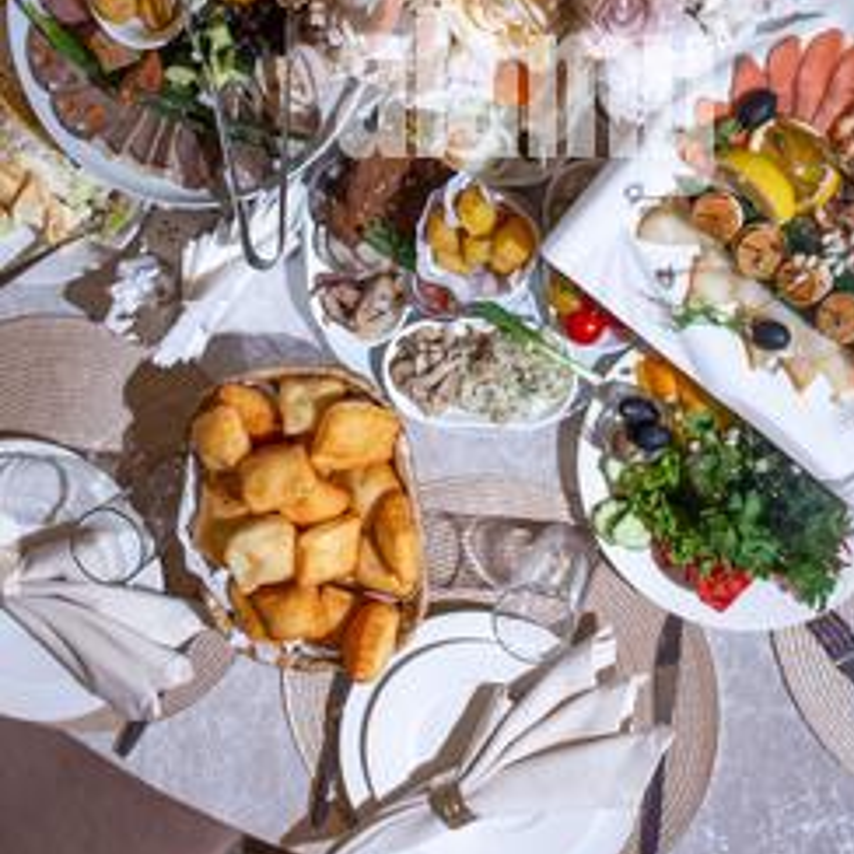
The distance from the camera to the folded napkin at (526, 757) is 211.0 cm.
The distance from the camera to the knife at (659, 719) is 214.0 cm.
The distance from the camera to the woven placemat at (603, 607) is 214.2 cm.
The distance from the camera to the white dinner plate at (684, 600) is 211.5 cm.
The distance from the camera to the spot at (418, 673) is 213.2 cm.
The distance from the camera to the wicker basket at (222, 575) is 210.1 cm.
